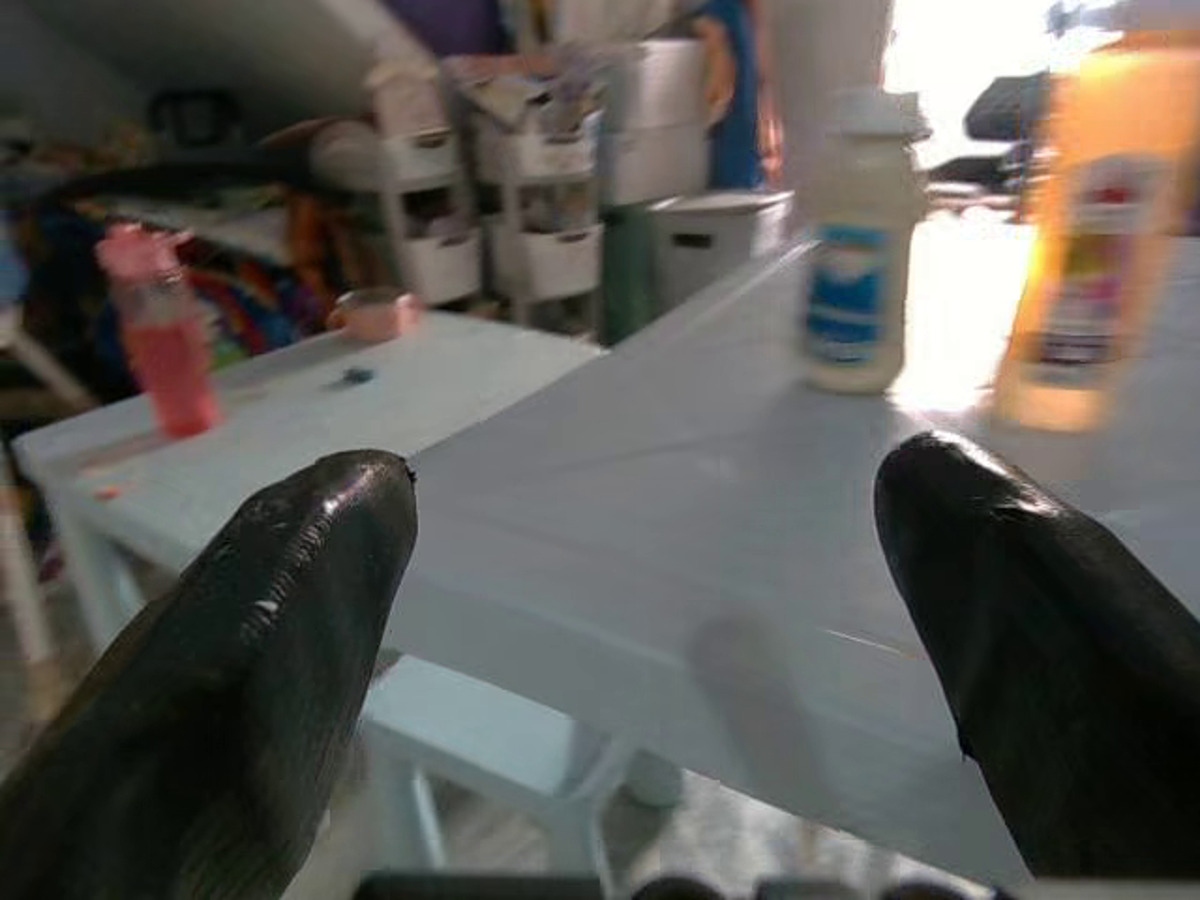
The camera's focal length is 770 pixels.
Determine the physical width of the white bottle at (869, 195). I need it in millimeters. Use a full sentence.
For the white bottle at (869, 195), the width is 43 mm.

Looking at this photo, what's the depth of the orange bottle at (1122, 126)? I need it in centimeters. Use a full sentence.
From where the picture was taken, the orange bottle at (1122, 126) is about 29.6 cm away.

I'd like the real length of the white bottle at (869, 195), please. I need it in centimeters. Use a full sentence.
At full length, the white bottle at (869, 195) measures close to 14.1 cm.

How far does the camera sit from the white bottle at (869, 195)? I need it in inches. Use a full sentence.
In this image, the depth of the white bottle at (869, 195) is roughly 14.0 in.

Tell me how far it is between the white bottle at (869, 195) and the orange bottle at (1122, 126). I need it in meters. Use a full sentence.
Taking depth into account, the white bottle at (869, 195) and the orange bottle at (1122, 126) are 0.098 m apart.

